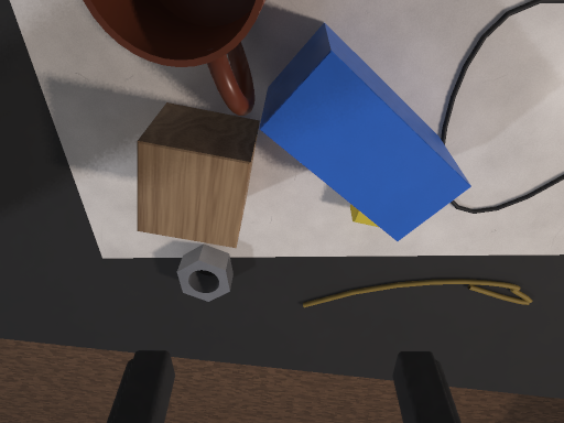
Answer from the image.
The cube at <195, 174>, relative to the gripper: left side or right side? Left
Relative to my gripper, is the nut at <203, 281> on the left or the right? Left
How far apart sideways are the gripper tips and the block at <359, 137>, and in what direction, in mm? Right 38 mm
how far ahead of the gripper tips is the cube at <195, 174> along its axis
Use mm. 121 mm
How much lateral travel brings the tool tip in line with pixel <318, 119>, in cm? Right 1.7 cm
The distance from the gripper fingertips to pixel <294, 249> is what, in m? 0.206 m
